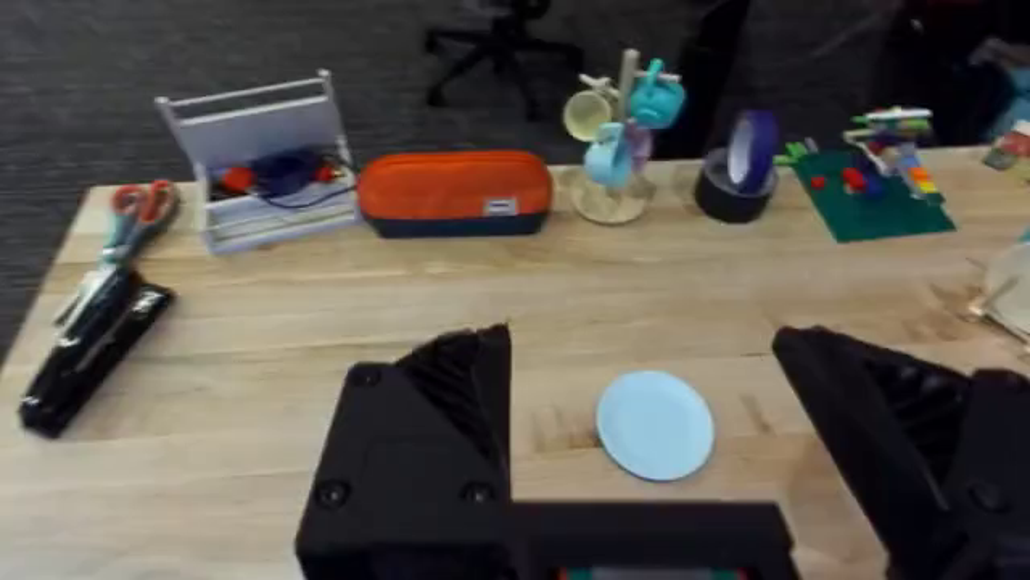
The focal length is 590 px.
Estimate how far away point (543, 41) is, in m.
2.348
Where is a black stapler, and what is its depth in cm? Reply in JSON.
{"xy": [89, 355], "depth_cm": 59.3}
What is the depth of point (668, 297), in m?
0.681
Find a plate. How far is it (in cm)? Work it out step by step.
Position in the image: (655, 422)
Edges: (596, 426), (715, 426)
Size in the image = 715 - 596 = 119 px
True size ≈ 11.8 cm
Depth = focal length · true size / size in the image = 590 · 11.8 / 119 = 58.5 cm
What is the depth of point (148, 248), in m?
0.717
